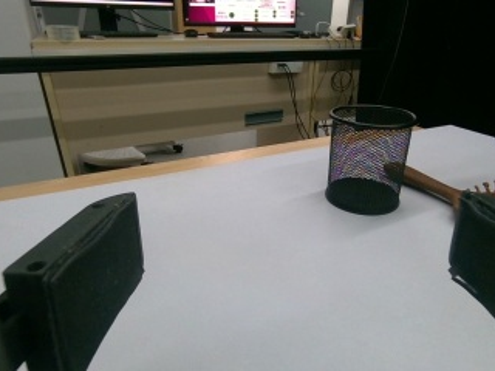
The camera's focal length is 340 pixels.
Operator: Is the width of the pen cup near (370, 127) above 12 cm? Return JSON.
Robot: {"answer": false}
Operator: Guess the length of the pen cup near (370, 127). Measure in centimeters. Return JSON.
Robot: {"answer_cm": 12.5}
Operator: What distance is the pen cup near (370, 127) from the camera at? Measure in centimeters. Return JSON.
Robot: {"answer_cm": 31.2}
